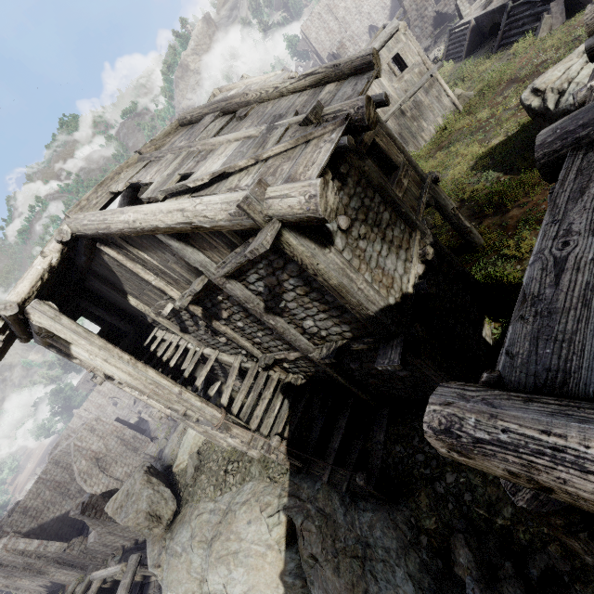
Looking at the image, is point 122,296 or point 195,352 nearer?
point 122,296

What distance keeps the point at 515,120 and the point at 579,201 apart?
14.1 m

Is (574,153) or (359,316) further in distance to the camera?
(359,316)

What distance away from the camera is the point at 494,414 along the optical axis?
1.34 m

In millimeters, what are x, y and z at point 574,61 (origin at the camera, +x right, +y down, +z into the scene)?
(7805, -6628, 8367)

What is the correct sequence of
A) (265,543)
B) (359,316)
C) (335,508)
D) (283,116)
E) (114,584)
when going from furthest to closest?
(114,584), (265,543), (335,508), (283,116), (359,316)

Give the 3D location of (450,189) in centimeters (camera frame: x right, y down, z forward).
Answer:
(623, -435, 1205)

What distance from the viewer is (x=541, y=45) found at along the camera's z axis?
1423 centimetres

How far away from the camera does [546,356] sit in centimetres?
145

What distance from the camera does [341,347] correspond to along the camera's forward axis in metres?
6.27

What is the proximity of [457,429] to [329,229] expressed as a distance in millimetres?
3929

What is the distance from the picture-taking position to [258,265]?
550 centimetres

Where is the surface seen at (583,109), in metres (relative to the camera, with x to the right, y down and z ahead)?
(2.01, -1.32, 2.09)

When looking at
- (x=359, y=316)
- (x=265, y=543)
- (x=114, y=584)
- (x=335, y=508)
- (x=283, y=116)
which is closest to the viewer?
(x=359, y=316)

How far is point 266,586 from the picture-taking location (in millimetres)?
8641

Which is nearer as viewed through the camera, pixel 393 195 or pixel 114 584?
pixel 393 195

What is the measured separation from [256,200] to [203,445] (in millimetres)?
14170

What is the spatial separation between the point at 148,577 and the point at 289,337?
68.1ft

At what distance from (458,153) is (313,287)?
42.3ft

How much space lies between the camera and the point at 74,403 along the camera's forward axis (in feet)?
244

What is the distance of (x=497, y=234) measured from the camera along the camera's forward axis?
8.74 m

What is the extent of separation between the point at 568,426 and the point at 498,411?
0.83 feet

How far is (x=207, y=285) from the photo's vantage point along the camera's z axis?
6.64m
